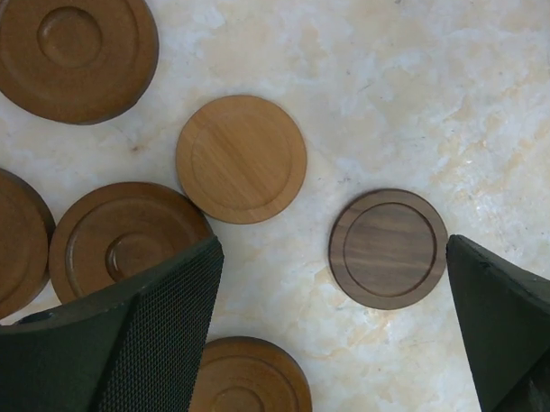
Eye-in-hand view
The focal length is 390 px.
[INFO] end effector to the tan coaster at (65, 31) axial: 166 mm
[INFO] the tan coaster at (65, 31) lateral position vs fingertips: 178 mm left
